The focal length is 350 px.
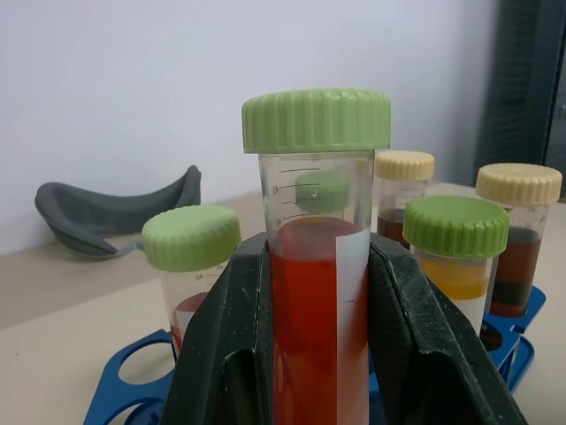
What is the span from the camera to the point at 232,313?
63 millimetres

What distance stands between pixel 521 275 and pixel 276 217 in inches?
6.04

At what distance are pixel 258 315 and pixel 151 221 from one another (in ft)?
0.27

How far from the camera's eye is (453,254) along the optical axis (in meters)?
0.12

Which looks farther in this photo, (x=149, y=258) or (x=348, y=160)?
(x=149, y=258)

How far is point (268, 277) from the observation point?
7.9 centimetres

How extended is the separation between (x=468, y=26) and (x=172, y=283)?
0.98 metres

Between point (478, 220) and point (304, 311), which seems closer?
point (304, 311)

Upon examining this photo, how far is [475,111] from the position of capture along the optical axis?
942mm

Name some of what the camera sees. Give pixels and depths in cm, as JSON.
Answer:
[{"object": "red test tube", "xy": [317, 292], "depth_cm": 7.5}]

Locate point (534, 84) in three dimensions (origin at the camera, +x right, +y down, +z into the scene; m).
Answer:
(0.650, -0.331, 0.896)

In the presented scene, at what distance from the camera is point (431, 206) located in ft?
0.42

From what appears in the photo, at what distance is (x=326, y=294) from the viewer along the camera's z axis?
0.07 m

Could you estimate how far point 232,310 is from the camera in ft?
0.21

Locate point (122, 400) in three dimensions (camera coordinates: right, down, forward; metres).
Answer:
(-0.067, 0.079, 0.146)

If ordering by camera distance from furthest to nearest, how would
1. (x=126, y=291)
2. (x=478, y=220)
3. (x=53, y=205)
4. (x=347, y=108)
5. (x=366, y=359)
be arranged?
(x=53, y=205), (x=126, y=291), (x=478, y=220), (x=366, y=359), (x=347, y=108)

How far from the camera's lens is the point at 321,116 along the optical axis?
66 mm
